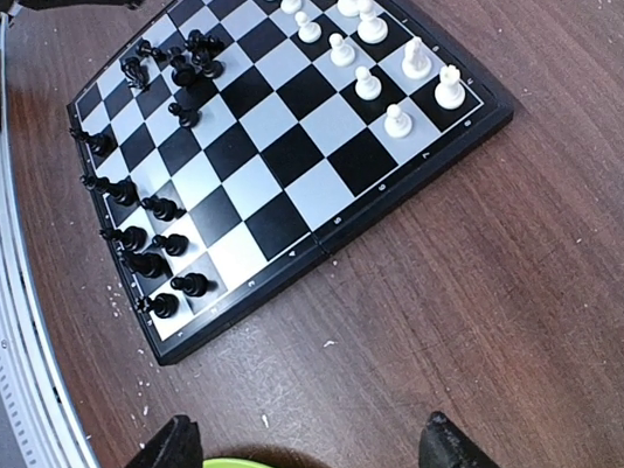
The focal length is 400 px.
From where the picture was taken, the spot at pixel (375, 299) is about 23.0 cm away.
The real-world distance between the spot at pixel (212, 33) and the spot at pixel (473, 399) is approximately 32.0 cm.
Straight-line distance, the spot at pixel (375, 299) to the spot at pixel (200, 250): 11.6 cm.
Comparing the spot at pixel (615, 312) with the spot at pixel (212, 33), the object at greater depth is the spot at pixel (212, 33).
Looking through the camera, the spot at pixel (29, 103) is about 39.4 cm away.
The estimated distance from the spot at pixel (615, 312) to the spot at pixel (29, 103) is 61.1 cm.
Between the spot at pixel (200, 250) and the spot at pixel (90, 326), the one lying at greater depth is the spot at pixel (90, 326).
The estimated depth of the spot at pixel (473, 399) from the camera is 20.2 cm.
